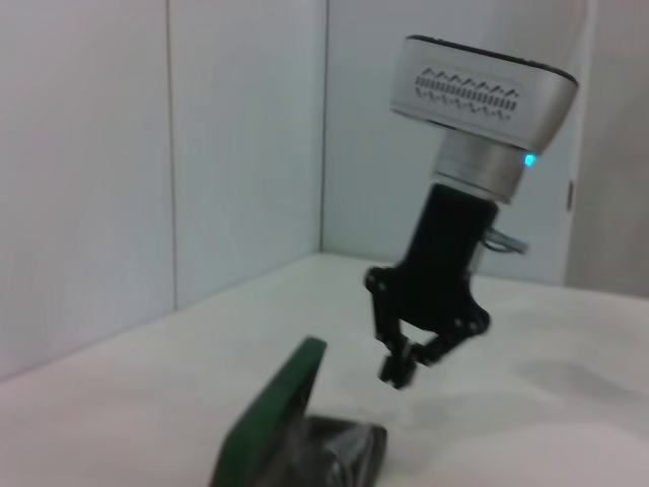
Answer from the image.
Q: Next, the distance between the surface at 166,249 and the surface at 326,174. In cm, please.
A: About 38.4 centimeters.
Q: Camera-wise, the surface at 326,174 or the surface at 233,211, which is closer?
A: The surface at 233,211.
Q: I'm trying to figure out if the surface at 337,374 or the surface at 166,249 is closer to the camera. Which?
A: The surface at 337,374.
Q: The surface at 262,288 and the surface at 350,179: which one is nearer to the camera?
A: The surface at 262,288.
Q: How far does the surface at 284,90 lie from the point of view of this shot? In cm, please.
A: About 86.5 centimeters.
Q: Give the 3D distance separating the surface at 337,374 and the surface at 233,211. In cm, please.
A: About 30.7 centimeters.
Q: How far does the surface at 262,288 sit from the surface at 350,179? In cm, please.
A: About 26.4 centimeters.
